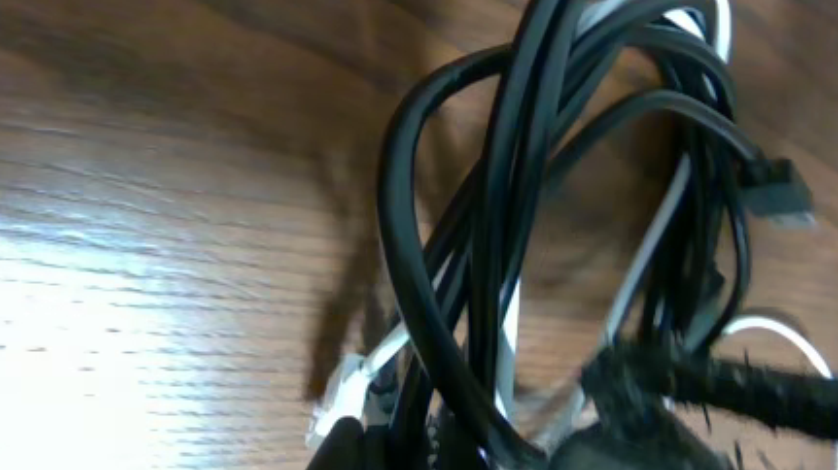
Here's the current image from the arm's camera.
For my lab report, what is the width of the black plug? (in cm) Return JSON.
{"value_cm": 1.9}
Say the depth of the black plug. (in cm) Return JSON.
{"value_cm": 17.6}
